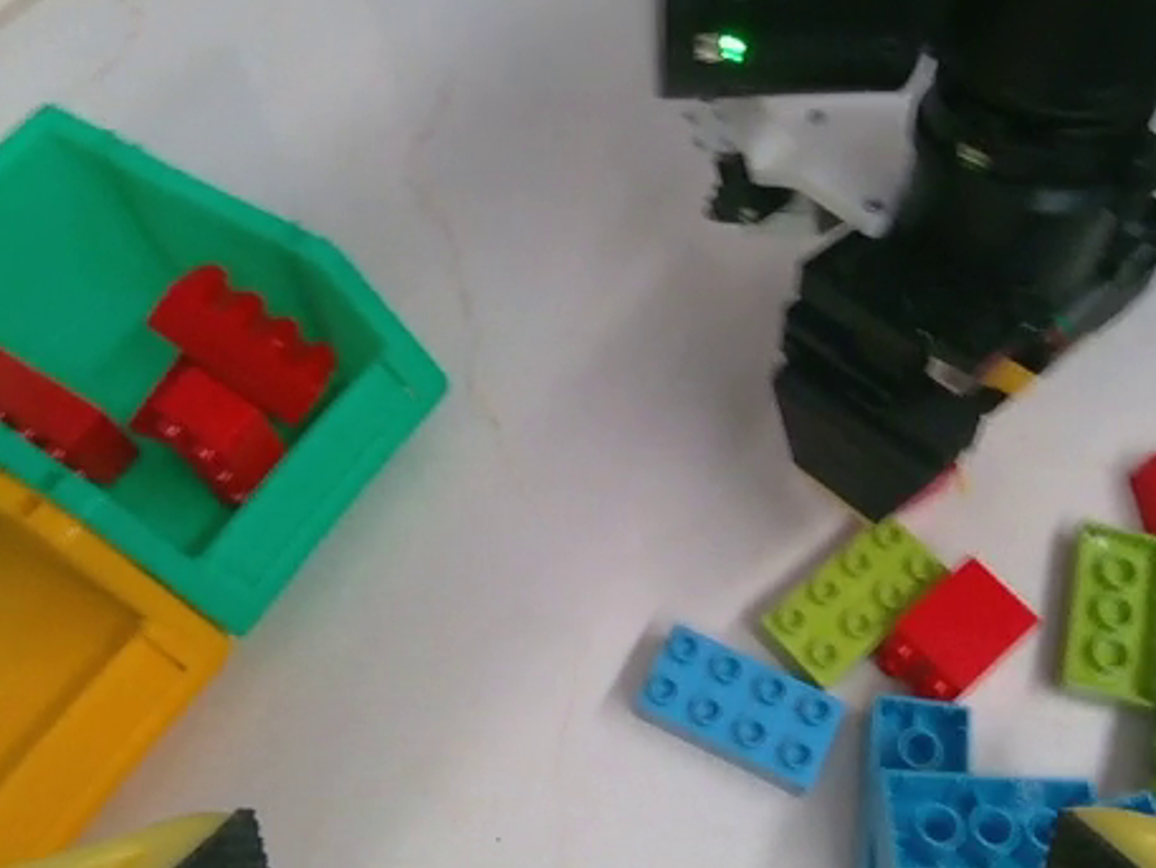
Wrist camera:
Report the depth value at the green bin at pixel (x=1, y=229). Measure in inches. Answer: 14.5
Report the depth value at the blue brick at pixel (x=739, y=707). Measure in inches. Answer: 12.9
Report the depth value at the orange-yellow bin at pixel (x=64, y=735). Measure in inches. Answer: 11.9
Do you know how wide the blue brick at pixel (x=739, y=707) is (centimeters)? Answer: 3.4
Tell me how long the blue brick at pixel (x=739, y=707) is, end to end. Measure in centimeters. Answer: 6.5
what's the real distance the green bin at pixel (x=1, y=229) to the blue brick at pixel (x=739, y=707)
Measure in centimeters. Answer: 32.2
